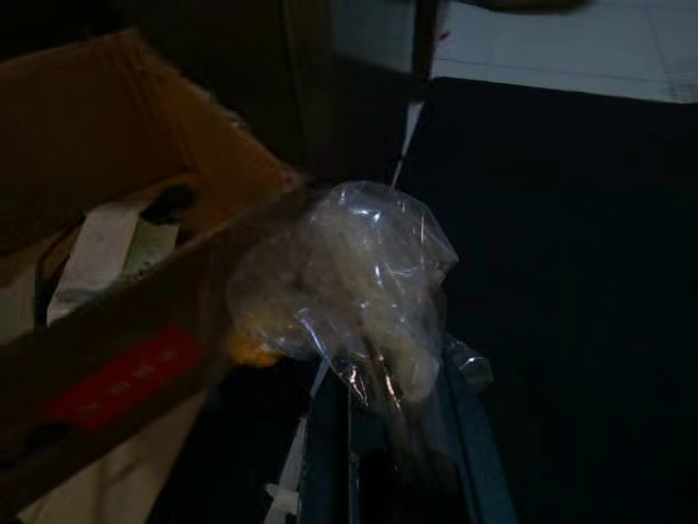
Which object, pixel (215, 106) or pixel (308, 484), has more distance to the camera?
Pixel (215, 106).
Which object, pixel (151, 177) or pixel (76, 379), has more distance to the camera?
Pixel (151, 177).
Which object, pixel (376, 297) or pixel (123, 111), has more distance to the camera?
Pixel (123, 111).
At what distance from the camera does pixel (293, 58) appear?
Roughly 52.2 cm.
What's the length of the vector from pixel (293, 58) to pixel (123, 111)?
Roughly 20.2 cm.
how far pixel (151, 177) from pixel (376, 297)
Roughly 54.3 cm.
